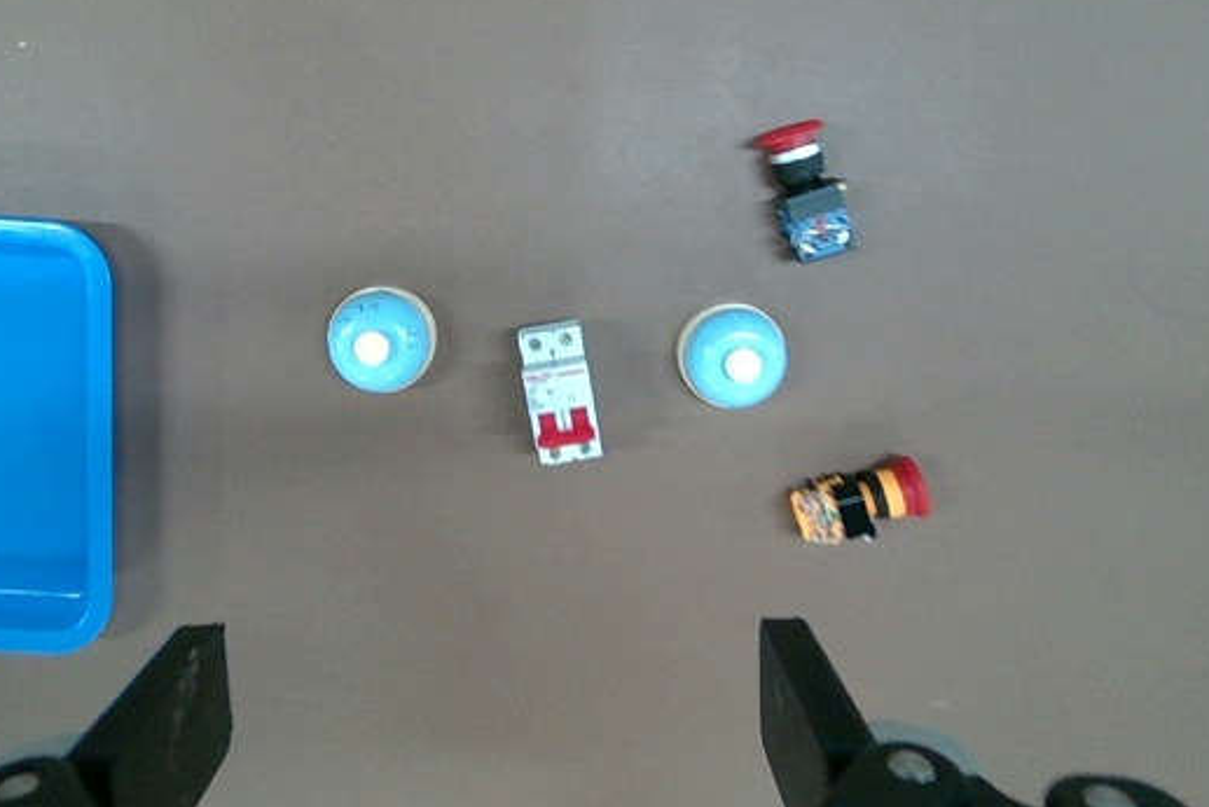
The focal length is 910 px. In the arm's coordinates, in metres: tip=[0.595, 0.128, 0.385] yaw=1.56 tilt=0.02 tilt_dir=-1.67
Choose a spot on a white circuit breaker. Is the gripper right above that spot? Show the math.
White circuit breaker: at (555, 363)
Spot straight below the gripper: (541, 343)
Error right in the picture ~ 0.007 m
Error up in the picture ~ -0.009 m
Picture right, in the arm's axes = (cos(yaw), sin(yaw)) = (cos(1.56), sin(1.56)) = (0.011, 1.000)
Picture up, in the arm's axes = (-sin(yaw), cos(yaw)) = (-1.000, 0.011)
Move = error right * picture right + error up * picture up = 0.007 * (0.011, 1.000) + (-0.009) * (-1.000, 0.011) = (0.009, 0.007) m
Target = tip + move = (0.595, 0.128) + (0.009, 0.007) = (0.604, 0.135) m
Distance to move = sqrt(0.009**2 + 0.007**2) = 0.011 m
Lined up (within 0.02 m)? 0.011 < 0.02, so yes
